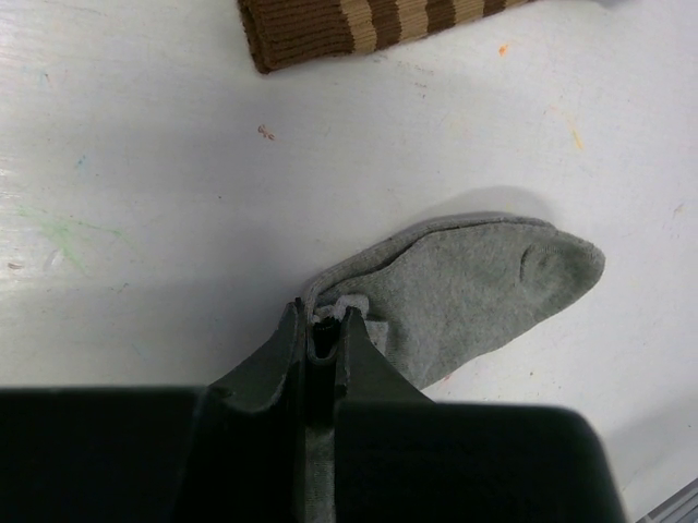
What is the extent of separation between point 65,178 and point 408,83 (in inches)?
4.49

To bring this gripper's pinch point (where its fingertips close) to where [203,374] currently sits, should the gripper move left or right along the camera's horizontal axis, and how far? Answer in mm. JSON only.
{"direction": "left", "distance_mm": 44}

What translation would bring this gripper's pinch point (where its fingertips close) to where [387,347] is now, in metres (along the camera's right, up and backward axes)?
(0.023, -0.017, -0.028)

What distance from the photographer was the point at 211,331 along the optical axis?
0.470 ft

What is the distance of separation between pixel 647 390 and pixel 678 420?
114 millimetres

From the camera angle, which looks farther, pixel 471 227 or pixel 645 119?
pixel 645 119

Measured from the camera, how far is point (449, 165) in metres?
0.176

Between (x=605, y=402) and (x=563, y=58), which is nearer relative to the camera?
(x=563, y=58)

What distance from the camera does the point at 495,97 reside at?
0.178m

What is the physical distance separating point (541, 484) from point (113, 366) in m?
0.132

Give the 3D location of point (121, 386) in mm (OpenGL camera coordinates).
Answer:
(-71, -38, -133)

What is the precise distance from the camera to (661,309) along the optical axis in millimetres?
329

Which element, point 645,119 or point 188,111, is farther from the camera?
point 645,119

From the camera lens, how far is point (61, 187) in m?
0.110

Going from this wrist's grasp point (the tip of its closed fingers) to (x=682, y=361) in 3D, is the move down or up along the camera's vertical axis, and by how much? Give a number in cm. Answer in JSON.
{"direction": "down", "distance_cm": 7.0}

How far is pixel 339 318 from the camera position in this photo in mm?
131

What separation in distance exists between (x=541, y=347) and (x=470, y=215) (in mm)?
113

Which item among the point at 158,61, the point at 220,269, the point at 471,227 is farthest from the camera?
the point at 471,227

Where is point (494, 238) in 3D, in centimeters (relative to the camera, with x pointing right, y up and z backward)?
(6.4, 1.1, -18.4)

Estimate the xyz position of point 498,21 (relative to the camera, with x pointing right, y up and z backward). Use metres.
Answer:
(0.060, 0.096, -0.167)

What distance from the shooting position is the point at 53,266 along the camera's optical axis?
0.114m

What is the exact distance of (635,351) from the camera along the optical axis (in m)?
0.325

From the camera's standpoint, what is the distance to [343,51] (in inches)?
4.99

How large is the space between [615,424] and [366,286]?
30.7 cm

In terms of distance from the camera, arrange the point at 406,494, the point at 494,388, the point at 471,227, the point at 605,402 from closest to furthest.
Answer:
the point at 406,494, the point at 471,227, the point at 494,388, the point at 605,402

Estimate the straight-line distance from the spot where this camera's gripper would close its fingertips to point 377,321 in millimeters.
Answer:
27

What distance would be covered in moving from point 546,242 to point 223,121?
0.492 feet
